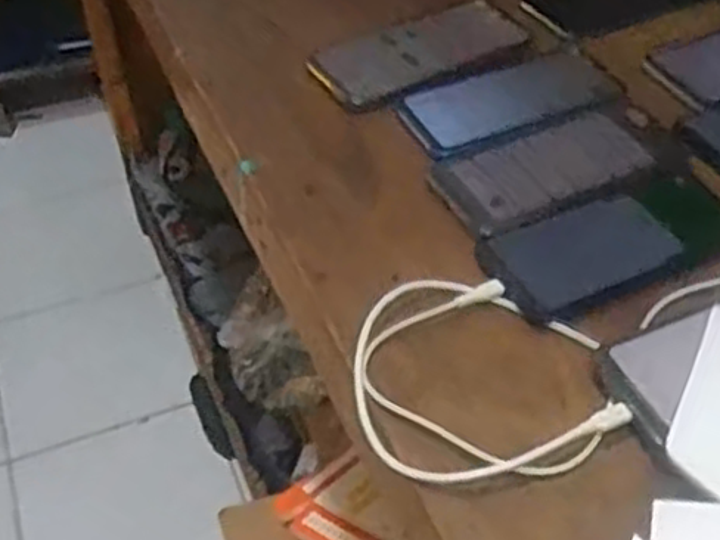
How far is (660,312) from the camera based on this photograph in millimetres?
530

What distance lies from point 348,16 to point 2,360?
982 millimetres

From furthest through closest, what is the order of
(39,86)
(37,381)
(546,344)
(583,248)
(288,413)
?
(39,86) > (37,381) > (288,413) > (583,248) > (546,344)

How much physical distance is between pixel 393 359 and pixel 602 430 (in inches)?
4.67

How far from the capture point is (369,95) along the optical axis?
0.681 metres

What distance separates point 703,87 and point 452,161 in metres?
0.205

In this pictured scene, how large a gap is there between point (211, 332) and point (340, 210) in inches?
29.10

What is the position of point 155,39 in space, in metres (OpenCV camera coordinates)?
(-0.164, -0.186, 0.782)

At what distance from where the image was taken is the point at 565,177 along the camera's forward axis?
1.995 feet

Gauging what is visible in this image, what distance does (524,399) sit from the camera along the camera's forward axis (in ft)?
1.610

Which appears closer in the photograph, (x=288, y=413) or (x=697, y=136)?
(x=697, y=136)

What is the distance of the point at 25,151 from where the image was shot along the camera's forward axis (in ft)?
6.109

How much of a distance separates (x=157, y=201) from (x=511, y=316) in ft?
3.499

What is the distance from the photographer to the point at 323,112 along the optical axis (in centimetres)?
67.0

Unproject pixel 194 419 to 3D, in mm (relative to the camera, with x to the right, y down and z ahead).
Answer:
(-247, 224, 1439)

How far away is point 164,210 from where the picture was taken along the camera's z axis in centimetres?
148.8

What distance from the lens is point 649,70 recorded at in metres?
0.693

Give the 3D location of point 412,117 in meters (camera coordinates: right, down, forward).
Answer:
(0.037, -0.107, 0.661)

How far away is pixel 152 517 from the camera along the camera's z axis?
54.30 inches

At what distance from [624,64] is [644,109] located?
2.26 inches

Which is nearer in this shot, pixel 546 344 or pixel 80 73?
pixel 546 344

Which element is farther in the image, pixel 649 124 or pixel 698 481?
pixel 649 124

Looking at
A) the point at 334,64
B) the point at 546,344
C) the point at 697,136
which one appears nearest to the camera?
the point at 546,344
